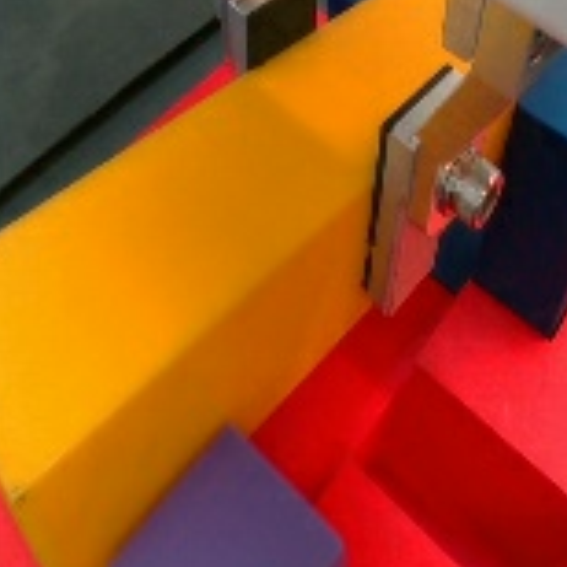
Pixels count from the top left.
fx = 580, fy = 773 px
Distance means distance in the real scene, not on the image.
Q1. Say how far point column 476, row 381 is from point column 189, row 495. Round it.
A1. Approximately 0.11m.

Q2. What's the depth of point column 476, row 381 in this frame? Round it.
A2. Approximately 0.18m.

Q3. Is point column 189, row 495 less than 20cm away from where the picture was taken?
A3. Yes.

